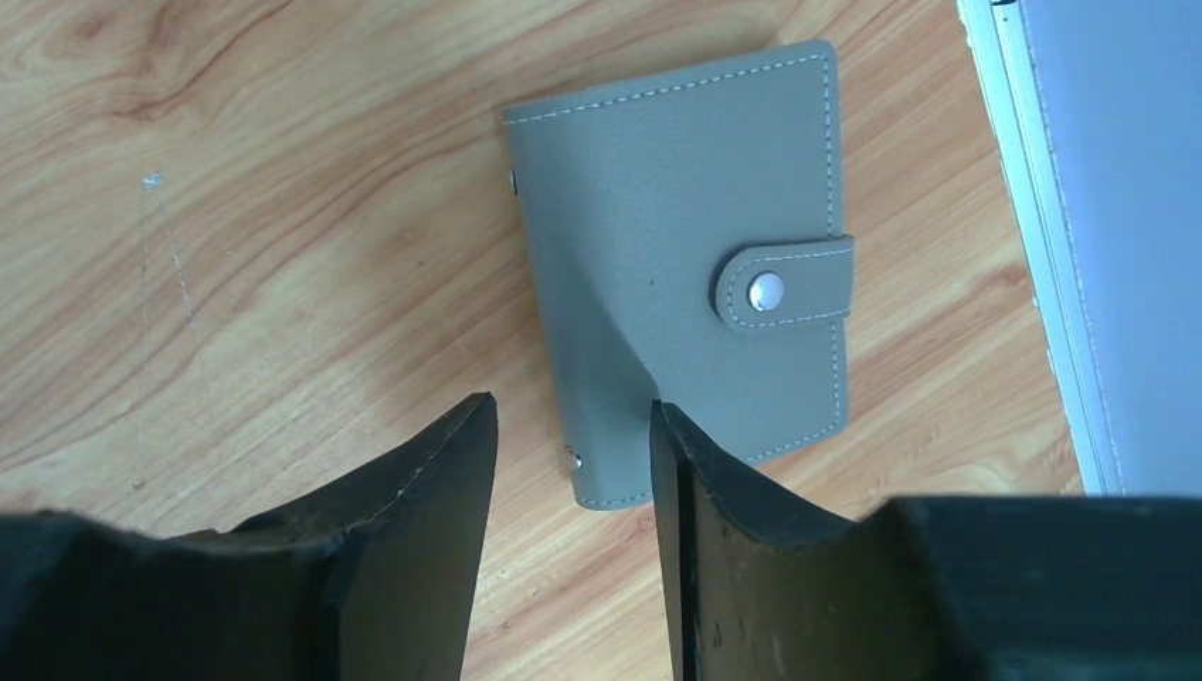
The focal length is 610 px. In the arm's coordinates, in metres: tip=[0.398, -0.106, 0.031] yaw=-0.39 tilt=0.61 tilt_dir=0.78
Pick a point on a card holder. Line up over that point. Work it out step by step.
Card holder: at (678, 183)
Going straight down, the gripper lands at: (566, 403)
Error right in the image ≈ 0.027 m
Error up in the image ≈ 0.053 m
Image right, in the arm's axes = (cos(yaw), sin(yaw)) = (cos(-0.39), sin(-0.39)) = (0.925, -0.380)
Image up, in the arm's axes = (-sin(yaw), cos(yaw)) = (0.380, 0.925)
Move = error right * image right + error up * image up = 0.027 * (0.925, -0.380) + 0.053 * (0.380, 0.925) = (0.045, 0.039) m
New position = tip + move = (0.398, -0.106) + (0.045, 0.039) = (0.443, -0.067) m
Distance to move = sqrt(0.045^2 + 0.039^2) = 0.060 m
Lined up before the move (within 0.02 m)? 0.060 >= 0.02, so no
